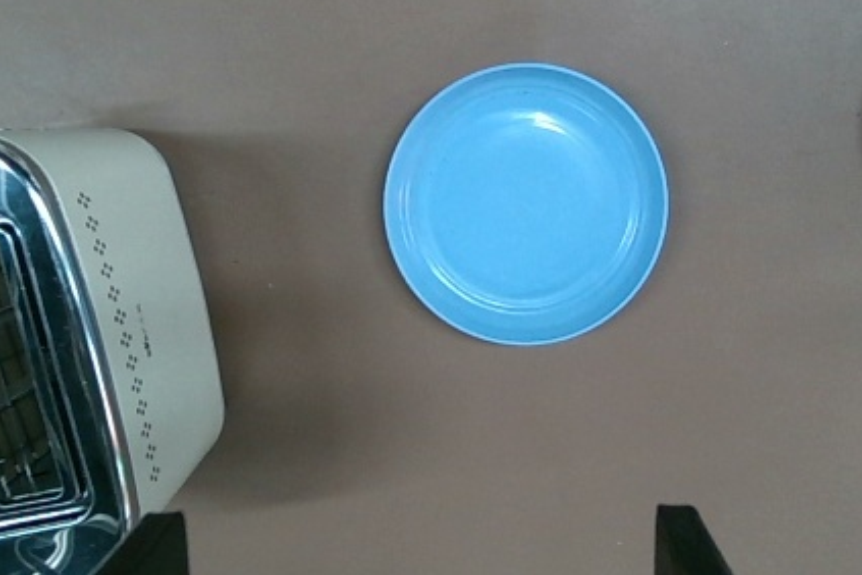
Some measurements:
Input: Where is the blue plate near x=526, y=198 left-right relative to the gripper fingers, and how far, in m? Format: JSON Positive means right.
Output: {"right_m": 0.045}
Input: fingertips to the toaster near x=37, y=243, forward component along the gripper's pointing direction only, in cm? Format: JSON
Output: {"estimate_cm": 22.9}
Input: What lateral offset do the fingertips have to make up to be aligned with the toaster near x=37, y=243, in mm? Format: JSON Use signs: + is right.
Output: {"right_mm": -208}
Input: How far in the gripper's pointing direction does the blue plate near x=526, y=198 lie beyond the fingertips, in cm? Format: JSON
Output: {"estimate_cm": 40.9}
